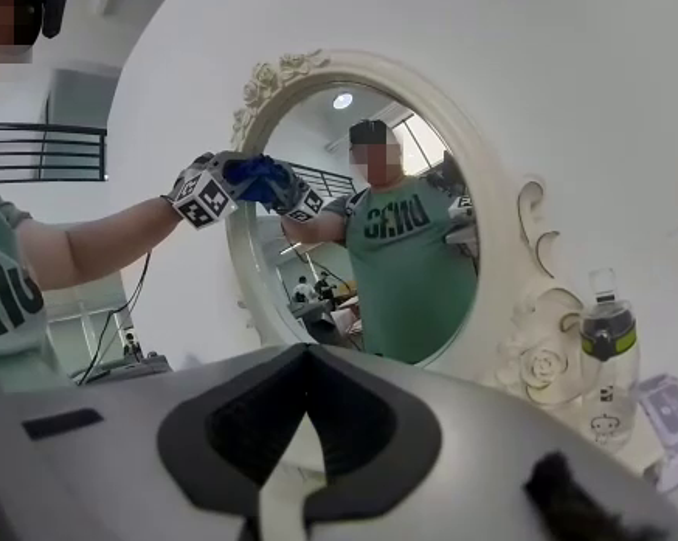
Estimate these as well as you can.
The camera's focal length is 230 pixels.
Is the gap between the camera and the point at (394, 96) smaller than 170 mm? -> Nope.
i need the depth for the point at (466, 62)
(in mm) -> 217 mm.
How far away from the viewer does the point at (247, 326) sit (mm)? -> 545 mm.
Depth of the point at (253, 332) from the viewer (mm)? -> 540 mm.
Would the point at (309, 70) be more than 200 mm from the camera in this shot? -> Yep.
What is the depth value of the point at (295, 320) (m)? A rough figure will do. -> 0.52 m.
